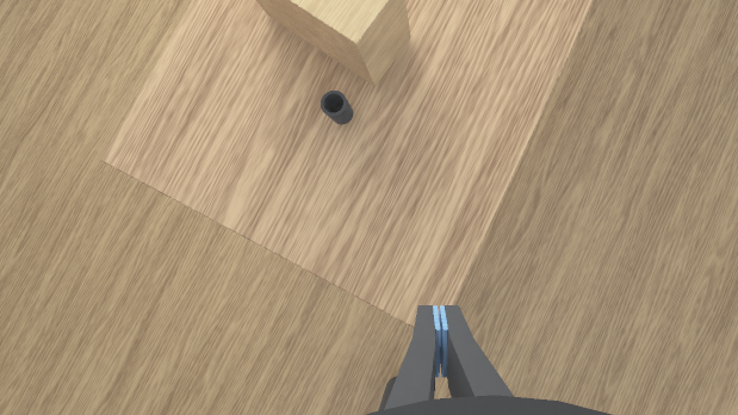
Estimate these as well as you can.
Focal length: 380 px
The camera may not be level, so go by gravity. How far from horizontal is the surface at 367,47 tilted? 90°.
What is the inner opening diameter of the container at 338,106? 2.5 cm.
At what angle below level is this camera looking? 79°.
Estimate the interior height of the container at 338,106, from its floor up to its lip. 4.3 cm.
